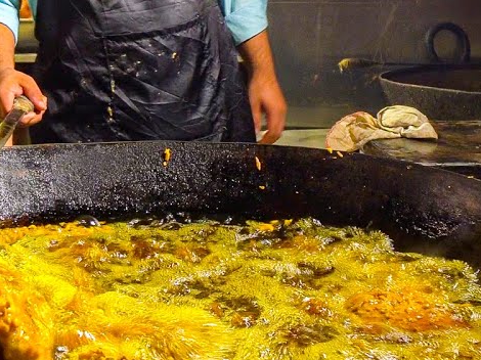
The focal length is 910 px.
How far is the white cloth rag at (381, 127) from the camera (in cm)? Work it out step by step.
Edge pixels: (325, 140), (432, 125)
Actual span ≈ 26.4 cm
Apparent span = √((432 - 325)² + (140 - 125)²) = 108 px
Depth = focal length · actual span / apparent span = 910 · 26.4 / 108 = 222.4 cm
